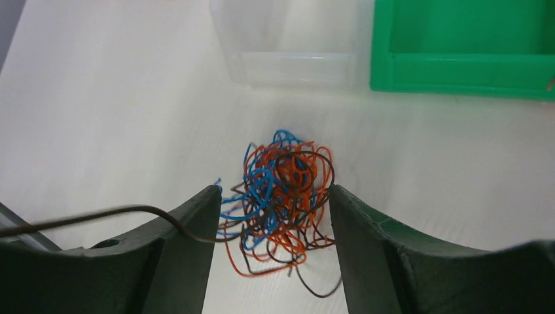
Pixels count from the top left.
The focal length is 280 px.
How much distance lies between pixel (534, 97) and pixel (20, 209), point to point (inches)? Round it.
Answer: 23
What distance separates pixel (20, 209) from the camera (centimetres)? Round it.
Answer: 39
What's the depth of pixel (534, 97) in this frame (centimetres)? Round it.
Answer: 18
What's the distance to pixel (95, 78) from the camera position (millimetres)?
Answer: 365
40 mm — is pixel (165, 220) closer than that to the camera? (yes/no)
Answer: No.
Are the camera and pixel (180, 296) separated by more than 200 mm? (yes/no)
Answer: No.
